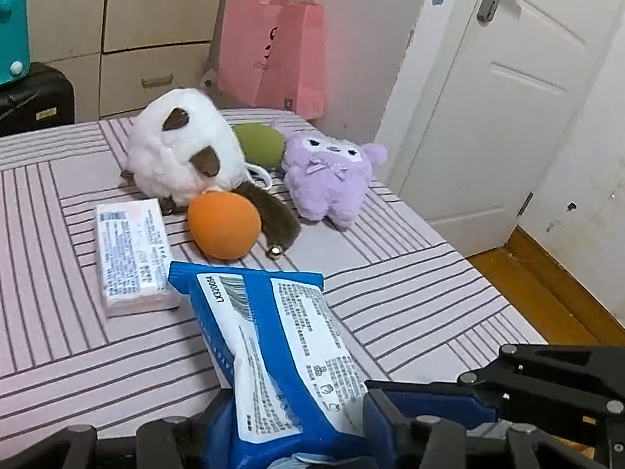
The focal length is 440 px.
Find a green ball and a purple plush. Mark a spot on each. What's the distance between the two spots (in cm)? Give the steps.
Green ball: at (262, 144), depth ≈ 32.4 cm
Purple plush: at (327, 179), depth ≈ 30.5 cm
Gap in the image plane ≈ 5.9 cm
Depth gap = 32.4 - 30.5 = 1.9 cm
Straight-line distance = √(gap in the image plane² + depth gap²) = √(5.9² + 1.9²) = 6.2 cm
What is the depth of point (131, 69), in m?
1.01
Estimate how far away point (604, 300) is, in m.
1.39
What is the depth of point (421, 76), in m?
0.77
